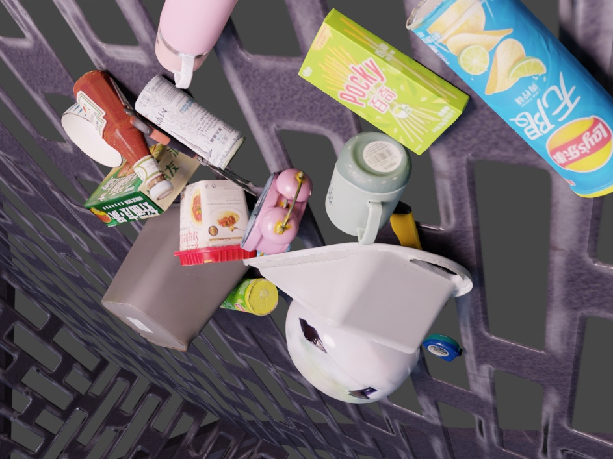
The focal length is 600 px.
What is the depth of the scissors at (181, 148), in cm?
86.3
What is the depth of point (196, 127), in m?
0.776
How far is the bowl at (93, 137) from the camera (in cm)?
94.6
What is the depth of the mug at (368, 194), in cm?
67.6
